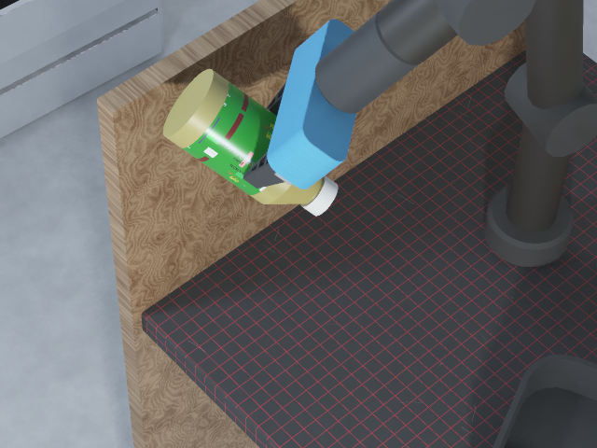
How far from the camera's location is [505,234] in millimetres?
1495

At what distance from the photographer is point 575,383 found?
4.650 ft

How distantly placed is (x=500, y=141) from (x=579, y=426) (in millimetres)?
331

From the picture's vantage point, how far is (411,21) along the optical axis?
1096 millimetres

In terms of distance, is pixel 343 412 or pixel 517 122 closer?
pixel 343 412

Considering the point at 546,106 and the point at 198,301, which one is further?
the point at 198,301

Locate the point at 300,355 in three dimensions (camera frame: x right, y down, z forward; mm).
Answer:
(2, 117, 1448)

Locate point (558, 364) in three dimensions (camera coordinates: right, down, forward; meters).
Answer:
(0.224, 0.121, 1.401)

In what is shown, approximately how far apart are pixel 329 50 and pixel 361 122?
1.147ft

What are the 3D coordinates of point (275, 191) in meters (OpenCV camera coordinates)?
(-0.017, -0.024, 1.222)

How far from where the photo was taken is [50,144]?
2694mm

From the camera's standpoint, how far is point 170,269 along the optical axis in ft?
4.788

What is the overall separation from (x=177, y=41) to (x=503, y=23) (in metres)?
1.809

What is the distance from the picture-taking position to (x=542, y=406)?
1418 mm

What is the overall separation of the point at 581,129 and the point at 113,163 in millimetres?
398

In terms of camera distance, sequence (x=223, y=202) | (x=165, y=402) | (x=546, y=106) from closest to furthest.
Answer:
(x=546, y=106)
(x=223, y=202)
(x=165, y=402)

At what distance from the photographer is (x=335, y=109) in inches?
45.78

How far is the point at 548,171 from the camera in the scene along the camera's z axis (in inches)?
56.19

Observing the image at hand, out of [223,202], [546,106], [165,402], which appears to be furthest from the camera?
[165,402]

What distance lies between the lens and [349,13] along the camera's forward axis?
1.399m

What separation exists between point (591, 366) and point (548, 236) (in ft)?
0.499

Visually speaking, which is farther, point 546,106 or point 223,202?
point 223,202

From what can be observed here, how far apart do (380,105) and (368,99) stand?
1.278ft
